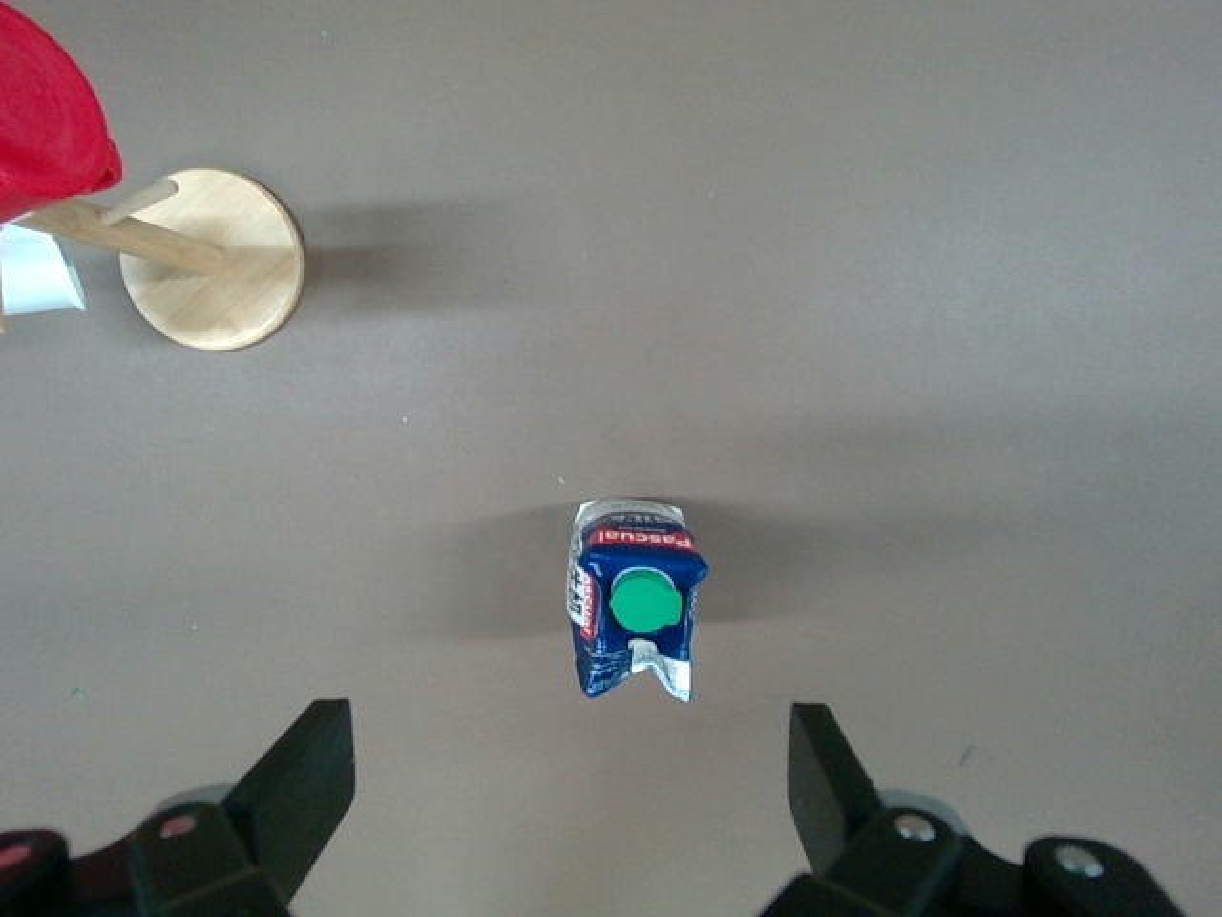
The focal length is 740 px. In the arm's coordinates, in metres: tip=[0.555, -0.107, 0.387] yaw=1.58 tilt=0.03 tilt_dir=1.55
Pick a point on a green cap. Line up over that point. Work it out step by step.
Green cap: at (646, 602)
Spot straight below the gripper: (585, 549)
Gap right in the image: about 0.030 m
Gap up in the image: about -0.024 m
Image right, in the arm's axes = (cos(yaw), sin(yaw)) = (cos(1.58), sin(1.58)) = (-0.009, 1.000)
Image up, in the arm's axes = (-sin(yaw), cos(yaw)) = (-1.000, -0.009)
Move = gap right * image right + gap up * image up = 0.030 * (-0.009, 1.000) + (-0.024) * (-1.000, -0.009) = (0.024, 0.030) m
New position = tip + move = (0.555, -0.107) + (0.024, 0.030) = (0.579, -0.077) m
Distance to move = sqrt(0.024^2 + 0.030^2) = 0.038 m
Lined up before the move (within 0.02 m)? 0.038 >= 0.02, so no
